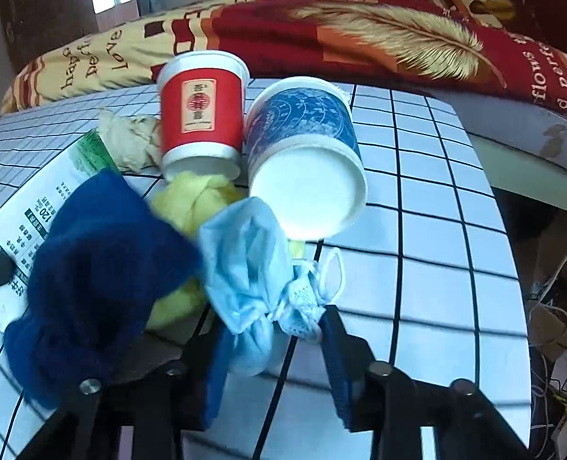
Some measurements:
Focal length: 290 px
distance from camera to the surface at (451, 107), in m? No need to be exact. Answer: 0.29 metres.
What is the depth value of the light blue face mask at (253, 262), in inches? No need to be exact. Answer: 4 inches.
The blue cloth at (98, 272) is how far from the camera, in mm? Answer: 82 millimetres.
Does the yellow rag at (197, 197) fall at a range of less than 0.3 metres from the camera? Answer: Yes.
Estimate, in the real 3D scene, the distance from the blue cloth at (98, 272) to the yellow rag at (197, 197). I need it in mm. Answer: 60 millimetres.
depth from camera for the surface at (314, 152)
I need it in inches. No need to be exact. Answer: 4 inches.
